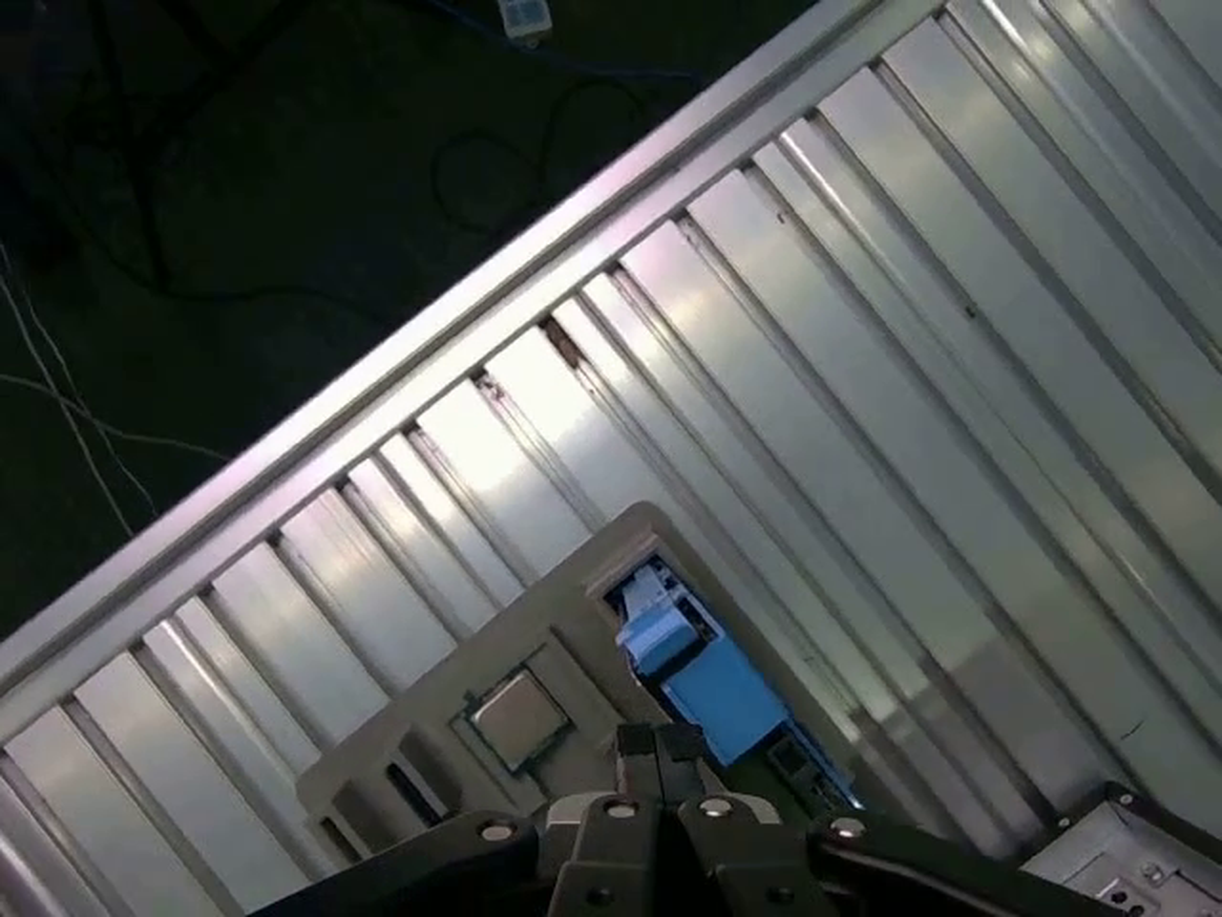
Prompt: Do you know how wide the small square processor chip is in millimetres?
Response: 32 mm

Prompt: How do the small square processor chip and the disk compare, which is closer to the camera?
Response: The disk

